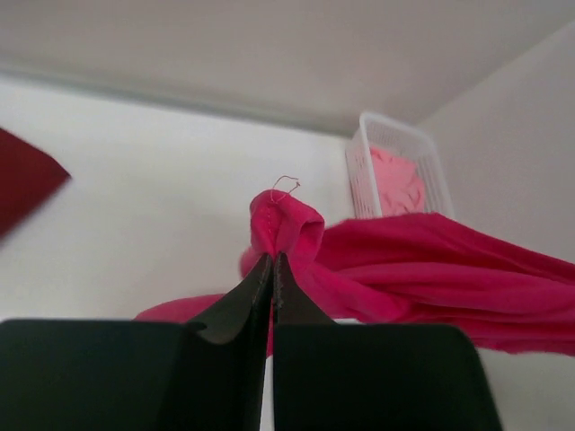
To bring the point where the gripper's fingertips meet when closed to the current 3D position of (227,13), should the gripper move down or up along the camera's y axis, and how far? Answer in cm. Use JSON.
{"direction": "up", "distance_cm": 31.7}

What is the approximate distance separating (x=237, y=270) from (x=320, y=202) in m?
0.26

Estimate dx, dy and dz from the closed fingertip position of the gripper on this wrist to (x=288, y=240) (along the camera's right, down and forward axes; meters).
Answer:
(0.007, -0.007, 0.004)

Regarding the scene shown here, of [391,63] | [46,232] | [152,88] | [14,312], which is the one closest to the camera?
[14,312]

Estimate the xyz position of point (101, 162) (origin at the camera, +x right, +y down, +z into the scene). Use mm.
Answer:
(-294, -90, 554)

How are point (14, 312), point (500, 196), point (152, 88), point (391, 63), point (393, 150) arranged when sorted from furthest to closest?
point (393, 150)
point (500, 196)
point (391, 63)
point (152, 88)
point (14, 312)

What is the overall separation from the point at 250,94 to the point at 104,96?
0.26 m

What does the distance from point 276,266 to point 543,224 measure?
2.680ft

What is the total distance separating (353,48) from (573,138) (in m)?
0.47

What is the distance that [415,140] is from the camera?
2.982 ft

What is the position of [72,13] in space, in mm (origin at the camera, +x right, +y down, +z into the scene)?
(-288, -274, 467)

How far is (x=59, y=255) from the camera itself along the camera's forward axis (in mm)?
479

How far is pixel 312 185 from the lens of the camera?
0.78 m

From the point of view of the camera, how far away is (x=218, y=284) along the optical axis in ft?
1.92

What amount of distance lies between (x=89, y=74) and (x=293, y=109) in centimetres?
39.9

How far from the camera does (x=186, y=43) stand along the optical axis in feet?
1.80

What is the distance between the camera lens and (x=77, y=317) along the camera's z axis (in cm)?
46.4

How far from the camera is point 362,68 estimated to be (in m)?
0.69

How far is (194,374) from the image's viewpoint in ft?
0.13

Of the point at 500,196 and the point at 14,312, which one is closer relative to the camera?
the point at 14,312

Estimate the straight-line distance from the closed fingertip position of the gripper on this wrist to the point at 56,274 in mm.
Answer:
444

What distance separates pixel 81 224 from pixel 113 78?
26.0 centimetres

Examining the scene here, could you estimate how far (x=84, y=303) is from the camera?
0.47 meters

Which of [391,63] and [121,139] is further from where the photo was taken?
[391,63]

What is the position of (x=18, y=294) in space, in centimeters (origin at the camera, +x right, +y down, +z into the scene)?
(-33.9, 9.6, 44.0)

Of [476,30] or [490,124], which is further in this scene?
[490,124]

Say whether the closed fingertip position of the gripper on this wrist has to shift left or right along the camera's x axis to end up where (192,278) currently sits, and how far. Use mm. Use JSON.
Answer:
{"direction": "left", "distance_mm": 146}
